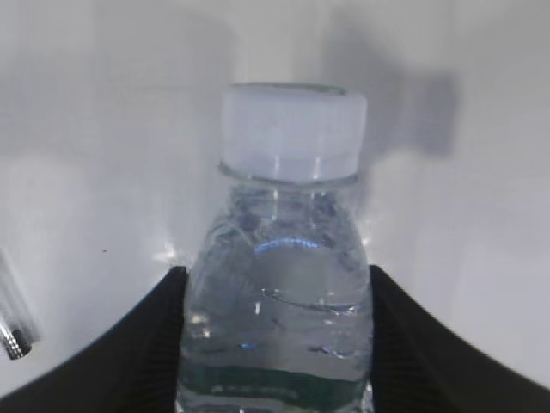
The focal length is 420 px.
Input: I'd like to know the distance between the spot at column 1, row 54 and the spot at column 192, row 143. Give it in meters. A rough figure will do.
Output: Roughly 0.07 m.
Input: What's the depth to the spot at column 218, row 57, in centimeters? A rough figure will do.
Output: About 13 cm.
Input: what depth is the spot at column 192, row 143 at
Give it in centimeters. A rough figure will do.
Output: Roughly 14 cm from the viewpoint.
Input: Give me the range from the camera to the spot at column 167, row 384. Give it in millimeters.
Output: The spot at column 167, row 384 sits about 91 mm away.
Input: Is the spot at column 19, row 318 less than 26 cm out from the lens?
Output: Yes.
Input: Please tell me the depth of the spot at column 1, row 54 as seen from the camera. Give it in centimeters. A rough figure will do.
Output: It's roughly 14 cm from the lens.
